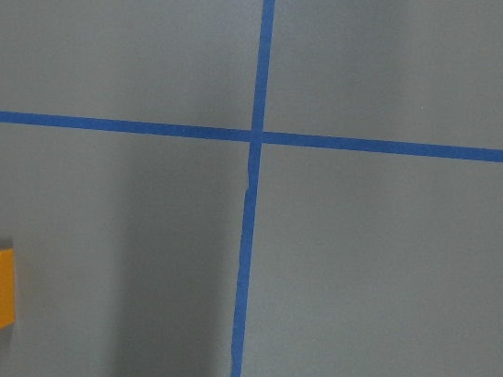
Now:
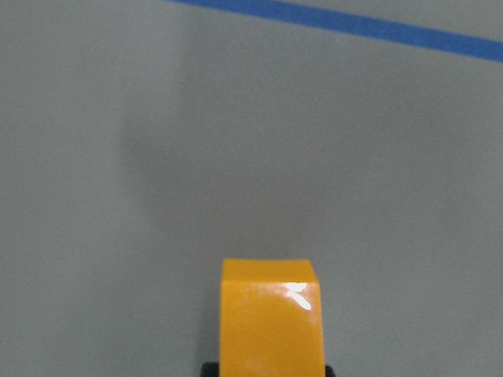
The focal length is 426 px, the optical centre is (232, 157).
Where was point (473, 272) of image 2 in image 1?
[132, 260]
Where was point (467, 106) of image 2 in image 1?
[116, 159]
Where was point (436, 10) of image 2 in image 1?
[92, 106]
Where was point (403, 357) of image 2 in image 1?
[96, 319]
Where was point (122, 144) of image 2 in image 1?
out of view
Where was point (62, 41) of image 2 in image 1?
out of view
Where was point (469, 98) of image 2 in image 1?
[117, 154]
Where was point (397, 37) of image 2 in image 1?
[73, 123]
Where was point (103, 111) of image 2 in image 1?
out of view
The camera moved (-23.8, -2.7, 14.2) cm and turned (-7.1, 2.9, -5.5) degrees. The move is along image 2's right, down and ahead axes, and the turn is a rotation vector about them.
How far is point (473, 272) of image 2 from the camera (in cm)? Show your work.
Same point in image 1: (132, 260)
Lens distortion: small
With the camera's turn undone = (132, 260) rotated by (7.1, -2.9, 5.5) degrees = (104, 196)
Shift in x = 104 - 473 = -369 px
Pixels from centre = 104 - 232 = -128 px
Depth = (focal length × move right - pixels from centre × move ahead) / shift = (426 × (-23.8) - (-128) × 14.2) / (-369) = (-10138.8 - (-1817.6)) / (-369) = -8321.2 / (-369) = 22.6 cm
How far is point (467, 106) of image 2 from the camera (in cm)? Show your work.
Same point in image 1: (116, 159)
Lens distortion: small
With the camera's turn undone = (116, 159) rotated by (7.1, -2.9, 5.5) degrees = (94, 93)
Shift in x = 94 - 467 = -373 px
Pixels from centre = 94 - 232 = -138 px
Depth = (focal length × move right - pixels from centre × move ahead) / shift = (426 × (-23.8) - (-138) × 14.2) / (-373) = (-10138.8 - (-1959.6)) / (-373) = -8179.2 / (-373) = 21.9 cm
